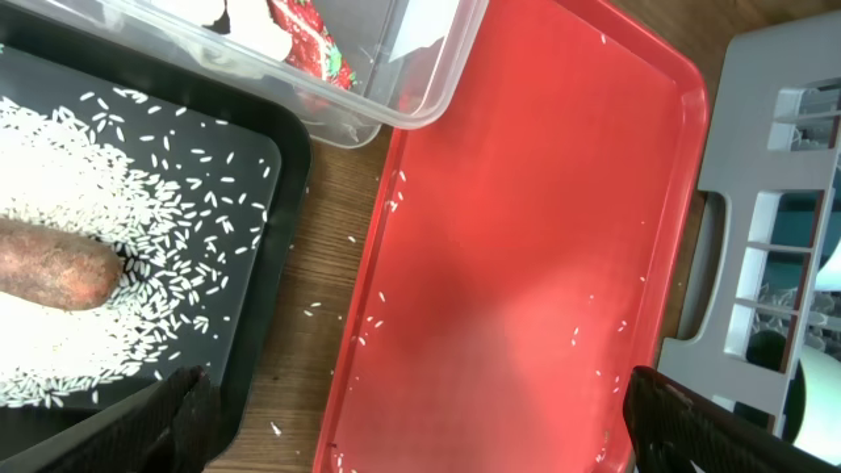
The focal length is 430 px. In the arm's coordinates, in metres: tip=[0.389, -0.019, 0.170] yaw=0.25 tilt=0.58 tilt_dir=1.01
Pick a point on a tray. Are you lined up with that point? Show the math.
Tray: at (535, 189)
Where the gripper would land: (291, 274)
Gap right in the image ~ 0.183 m
Gap up in the image ~ 0.055 m
Image right, in the arm's axes = (cos(yaw), sin(yaw)) = (cos(0.25), sin(0.25)) = (0.969, 0.247)
Image up, in the arm's axes = (-sin(yaw), cos(yaw)) = (-0.247, 0.969)
Move = gap right * image right + gap up * image up = 0.183 * (0.969, 0.247) + 0.055 * (-0.247, 0.969) = (0.164, 0.098) m
New position = tip + move = (0.389, -0.019) + (0.164, 0.098) = (0.553, 0.079) m
Distance to move = sqrt(0.164**2 + 0.098**2) = 0.191 m
Lined up (within 0.02 m)? 0.191 >= 0.02, so no
